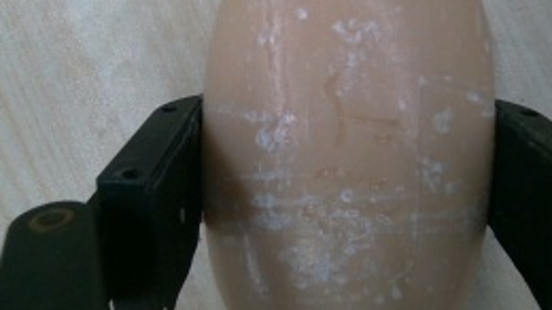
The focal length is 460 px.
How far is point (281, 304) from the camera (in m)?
0.07
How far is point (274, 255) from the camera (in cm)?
7.4
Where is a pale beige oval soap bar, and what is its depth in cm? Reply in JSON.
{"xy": [349, 98], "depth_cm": 7.1}
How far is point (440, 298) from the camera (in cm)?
7.6
